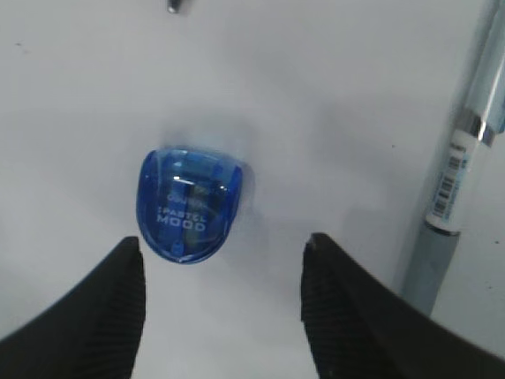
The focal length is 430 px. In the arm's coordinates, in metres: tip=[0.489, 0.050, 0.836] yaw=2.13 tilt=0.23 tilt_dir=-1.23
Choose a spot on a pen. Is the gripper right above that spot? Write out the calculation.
Pen: at (467, 160)
Spot straight below the gripper: (241, 190)
Error right in the image ~ 0.073 m
Error up in the image ~ 0.015 m
Image right, in the arm's axes = (cos(yaw), sin(yaw)) = (cos(2.13), sin(2.13)) = (-0.531, 0.848)
Image up, in the arm's axes = (-sin(yaw), cos(yaw)) = (-0.848, -0.531)
Move = error right * image right + error up * image up = 0.073 * (-0.531, 0.848) + 0.015 * (-0.848, -0.531) = (-0.051, 0.054) m
New position = tip + move = (0.489, 0.050) + (-0.051, 0.054) = (0.438, 0.104) m
Distance to move = sqrt((-0.051)**2 + 0.054**2) = 0.074 m
Lined up (within 0.02 m)? 0.074 >= 0.02, so no
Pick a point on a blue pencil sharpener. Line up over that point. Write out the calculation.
Blue pencil sharpener: at (189, 206)
Spot straight below the gripper: (241, 190)
Error right in the image ~ -0.016 m
Error up in the image ~ -0.003 m
Image right, in the arm's axes = (cos(yaw), sin(yaw)) = (cos(2.13), sin(2.13)) = (-0.531, 0.848)
Image up, in the arm's axes = (-sin(yaw), cos(yaw)) = (-0.848, -0.531)
Move = error right * image right + error up * image up = -0.016 * (-0.531, 0.848) + (-0.003) * (-0.848, -0.531) = (0.011, -0.012) m
New position = tip + move = (0.489, 0.050) + (0.011, -0.012) = (0.500, 0.038) m
Distance to move = sqrt(0.011**2 + (-0.012)**2) = 0.016 m
Lined up before the move (within 0.02 m)? 0.016 < 0.02, so yes
